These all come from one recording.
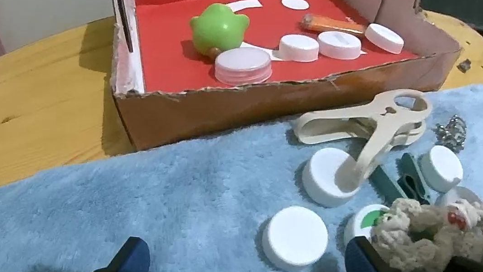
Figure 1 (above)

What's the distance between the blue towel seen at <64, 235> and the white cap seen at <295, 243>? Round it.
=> 5 inches
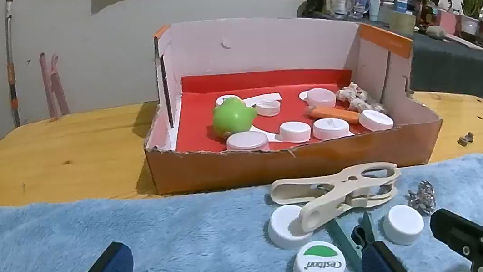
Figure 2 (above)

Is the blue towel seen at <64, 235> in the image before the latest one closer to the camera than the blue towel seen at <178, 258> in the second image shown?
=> Yes
